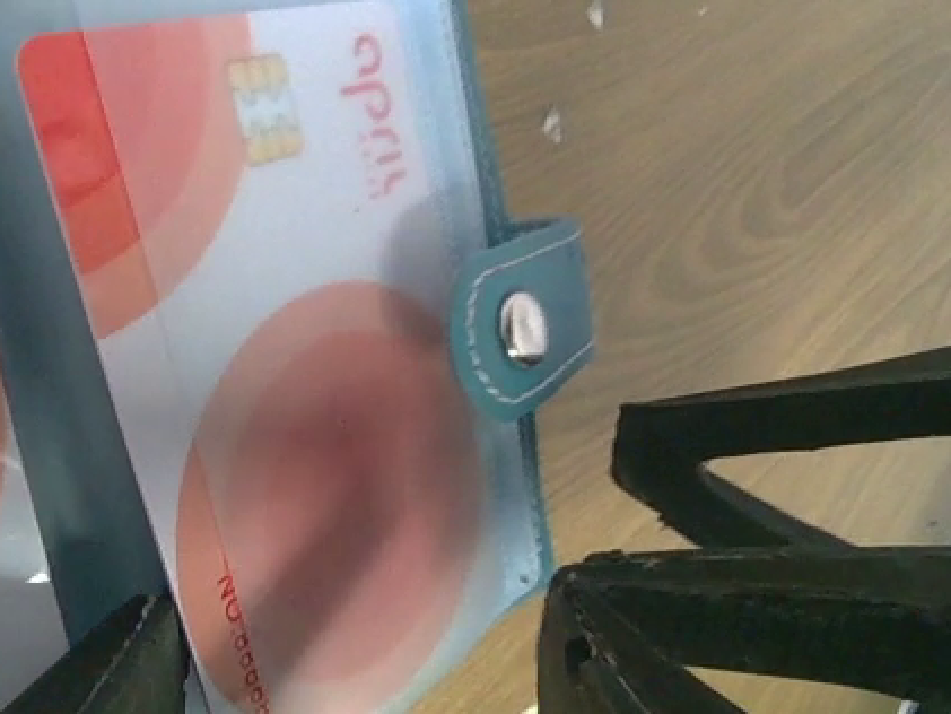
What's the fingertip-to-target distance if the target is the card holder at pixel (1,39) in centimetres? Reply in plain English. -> Something like 7.0 cm.
